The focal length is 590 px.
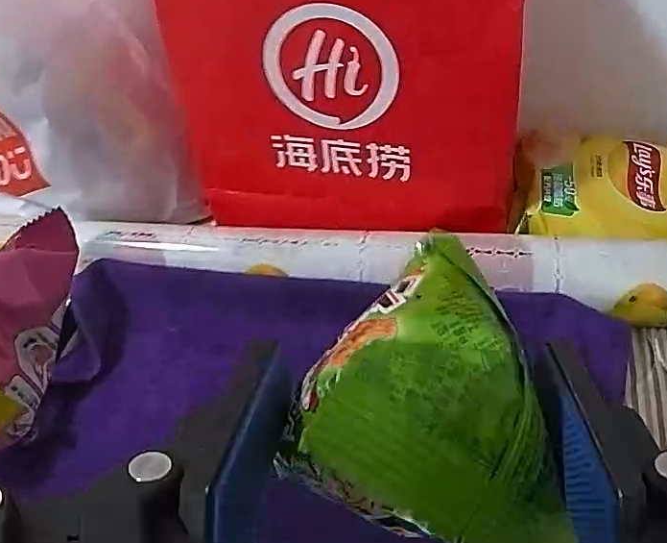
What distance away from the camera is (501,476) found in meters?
0.094

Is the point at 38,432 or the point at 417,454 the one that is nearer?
the point at 417,454

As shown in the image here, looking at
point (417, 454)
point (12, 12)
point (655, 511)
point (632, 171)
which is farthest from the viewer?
point (632, 171)

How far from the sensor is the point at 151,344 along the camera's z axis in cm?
39.0

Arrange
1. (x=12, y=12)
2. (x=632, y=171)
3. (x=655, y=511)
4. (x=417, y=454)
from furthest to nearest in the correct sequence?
(x=632, y=171) > (x=12, y=12) > (x=417, y=454) > (x=655, y=511)

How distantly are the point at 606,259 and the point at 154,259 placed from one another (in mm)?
301

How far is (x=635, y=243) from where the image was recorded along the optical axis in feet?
1.134

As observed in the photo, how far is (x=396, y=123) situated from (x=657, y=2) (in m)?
0.221

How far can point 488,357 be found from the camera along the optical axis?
0.098m

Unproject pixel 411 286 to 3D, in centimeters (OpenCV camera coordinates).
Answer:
(1.4, 0.3, 11.0)

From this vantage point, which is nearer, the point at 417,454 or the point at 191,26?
the point at 417,454

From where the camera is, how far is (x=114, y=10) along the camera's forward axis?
0.410 metres

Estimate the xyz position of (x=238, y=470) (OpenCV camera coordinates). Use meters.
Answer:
(-0.015, 0.030, 0.085)

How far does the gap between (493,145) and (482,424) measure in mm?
275

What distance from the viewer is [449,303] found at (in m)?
0.105

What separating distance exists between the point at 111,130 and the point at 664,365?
419 mm

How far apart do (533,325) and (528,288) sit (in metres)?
0.023

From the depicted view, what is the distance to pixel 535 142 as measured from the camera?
425 millimetres

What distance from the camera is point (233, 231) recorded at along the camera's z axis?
1.303 ft

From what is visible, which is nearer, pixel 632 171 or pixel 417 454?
pixel 417 454

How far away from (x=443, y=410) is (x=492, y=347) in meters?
0.015

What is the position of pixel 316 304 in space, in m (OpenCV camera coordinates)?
(-0.011, 0.021, 0.377)

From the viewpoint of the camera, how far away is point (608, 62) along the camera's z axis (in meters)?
0.393
